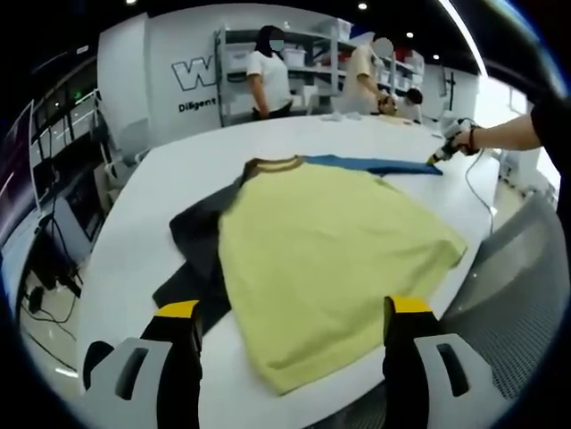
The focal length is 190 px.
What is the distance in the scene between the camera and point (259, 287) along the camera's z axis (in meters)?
0.192

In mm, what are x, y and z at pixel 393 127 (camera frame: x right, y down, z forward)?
(673, -562, 1002)

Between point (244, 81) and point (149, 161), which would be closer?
point (149, 161)

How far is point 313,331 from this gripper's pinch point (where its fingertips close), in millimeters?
66

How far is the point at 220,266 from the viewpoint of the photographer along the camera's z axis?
213 mm

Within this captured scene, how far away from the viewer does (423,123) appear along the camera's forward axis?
149.3 centimetres

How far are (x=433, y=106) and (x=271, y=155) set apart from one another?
524.4 cm

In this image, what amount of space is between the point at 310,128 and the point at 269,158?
1.412ft

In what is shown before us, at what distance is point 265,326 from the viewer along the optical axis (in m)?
0.155

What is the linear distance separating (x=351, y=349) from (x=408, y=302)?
3.41 inches

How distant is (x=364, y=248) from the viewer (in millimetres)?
229

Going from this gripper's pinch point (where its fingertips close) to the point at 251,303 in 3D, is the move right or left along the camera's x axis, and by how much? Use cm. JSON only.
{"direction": "left", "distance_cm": 3.7}

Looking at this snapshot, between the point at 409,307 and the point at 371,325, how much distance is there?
3.57 inches

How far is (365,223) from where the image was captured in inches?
10.53

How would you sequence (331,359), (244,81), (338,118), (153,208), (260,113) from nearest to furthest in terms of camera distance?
(331,359) → (153,208) → (338,118) → (260,113) → (244,81)

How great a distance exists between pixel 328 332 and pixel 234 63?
2356 mm

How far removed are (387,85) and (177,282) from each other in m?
4.131

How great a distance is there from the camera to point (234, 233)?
10.12 inches

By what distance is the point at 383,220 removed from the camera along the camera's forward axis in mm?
271

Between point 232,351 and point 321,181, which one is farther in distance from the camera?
point 321,181

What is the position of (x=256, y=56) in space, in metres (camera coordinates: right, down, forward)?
(-0.273, -1.282, 1.135)

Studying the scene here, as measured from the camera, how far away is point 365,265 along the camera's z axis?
0.205 metres

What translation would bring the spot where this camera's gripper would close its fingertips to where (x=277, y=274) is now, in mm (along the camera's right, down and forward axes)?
(-12, 17, 81)

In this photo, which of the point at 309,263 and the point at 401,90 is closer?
the point at 309,263

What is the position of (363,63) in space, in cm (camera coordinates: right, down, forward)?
(62.5, -128.2, 113.8)

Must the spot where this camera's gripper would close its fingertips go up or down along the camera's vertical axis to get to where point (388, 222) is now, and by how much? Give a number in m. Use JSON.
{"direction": "up", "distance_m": 0.037}

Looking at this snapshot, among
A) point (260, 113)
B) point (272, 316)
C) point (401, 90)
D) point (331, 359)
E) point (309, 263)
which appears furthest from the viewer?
point (401, 90)
